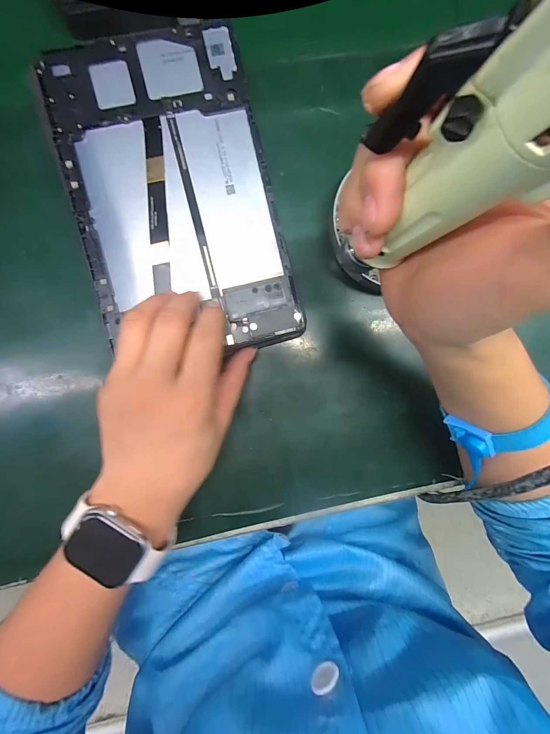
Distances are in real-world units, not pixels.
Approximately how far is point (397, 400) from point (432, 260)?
0.164 metres

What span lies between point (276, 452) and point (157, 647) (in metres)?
0.220

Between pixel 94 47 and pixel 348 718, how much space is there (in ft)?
1.531

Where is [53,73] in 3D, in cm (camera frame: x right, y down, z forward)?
(-16.3, -21.6, 23.4)

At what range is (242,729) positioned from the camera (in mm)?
189

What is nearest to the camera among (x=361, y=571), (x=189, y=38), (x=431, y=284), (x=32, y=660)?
(x=431, y=284)

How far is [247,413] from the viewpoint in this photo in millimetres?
283

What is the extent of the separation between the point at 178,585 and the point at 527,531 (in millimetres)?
306

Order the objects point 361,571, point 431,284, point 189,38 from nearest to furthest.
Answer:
1. point 431,284
2. point 189,38
3. point 361,571

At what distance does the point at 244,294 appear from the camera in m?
0.250

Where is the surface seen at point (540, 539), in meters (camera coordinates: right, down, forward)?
(0.189, 0.123, 0.227)

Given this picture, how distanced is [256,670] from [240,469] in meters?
0.139

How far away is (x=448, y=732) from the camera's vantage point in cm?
16.8

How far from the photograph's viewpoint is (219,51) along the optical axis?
0.242 meters

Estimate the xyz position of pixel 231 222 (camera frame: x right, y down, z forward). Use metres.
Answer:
(-0.035, -0.114, 0.251)

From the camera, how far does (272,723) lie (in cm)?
18.7

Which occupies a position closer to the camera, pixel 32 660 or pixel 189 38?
pixel 32 660

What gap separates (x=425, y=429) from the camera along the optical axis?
11.32 inches

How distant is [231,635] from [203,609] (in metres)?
0.050

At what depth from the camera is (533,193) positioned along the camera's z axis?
9.9cm

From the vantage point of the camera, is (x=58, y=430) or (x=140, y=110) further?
(x=58, y=430)

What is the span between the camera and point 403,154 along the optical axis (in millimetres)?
118

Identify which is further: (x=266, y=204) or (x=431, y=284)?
(x=266, y=204)
